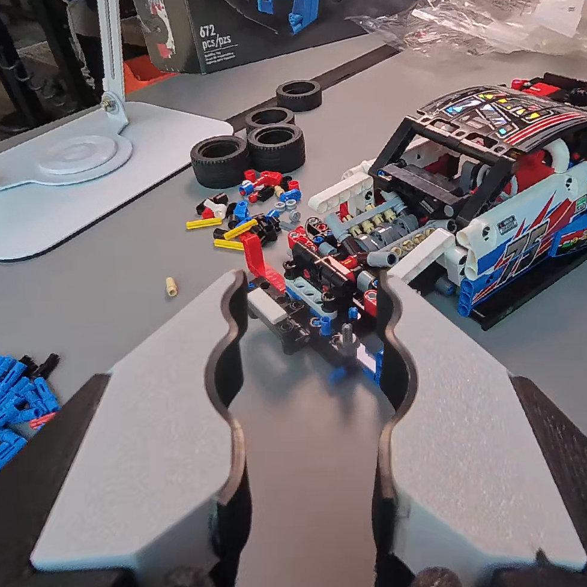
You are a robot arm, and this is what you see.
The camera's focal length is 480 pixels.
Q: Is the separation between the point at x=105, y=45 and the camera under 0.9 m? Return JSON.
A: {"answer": true}
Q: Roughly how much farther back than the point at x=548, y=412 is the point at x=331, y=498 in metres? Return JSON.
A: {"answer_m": 0.097}
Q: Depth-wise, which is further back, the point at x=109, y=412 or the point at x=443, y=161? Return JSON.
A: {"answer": "point at x=443, y=161"}
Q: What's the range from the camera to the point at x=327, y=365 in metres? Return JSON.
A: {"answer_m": 0.230}
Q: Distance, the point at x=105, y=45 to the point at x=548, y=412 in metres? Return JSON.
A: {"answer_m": 0.453}
